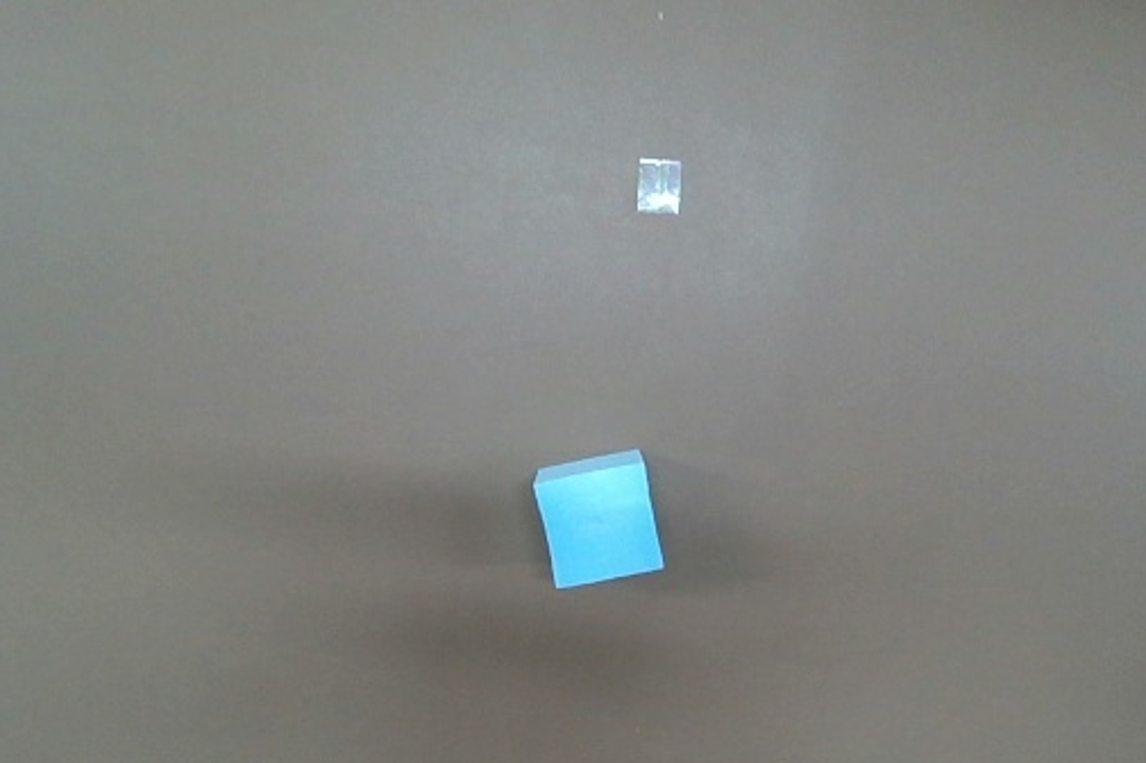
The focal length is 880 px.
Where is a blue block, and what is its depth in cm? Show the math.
Location: (597, 509)
Endpoints: (585, 459), (610, 577)
Span in pixels = sqrt((610 - 585)**2 + (577 - 459)**2) = 121 px
Real span ~ 6.7 cm
Depth = focal length * real span / span in pixels = 880 * 6.7 / 121 = 48.7 cm
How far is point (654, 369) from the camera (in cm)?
51.9
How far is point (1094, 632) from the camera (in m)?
0.55
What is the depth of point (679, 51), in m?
0.49
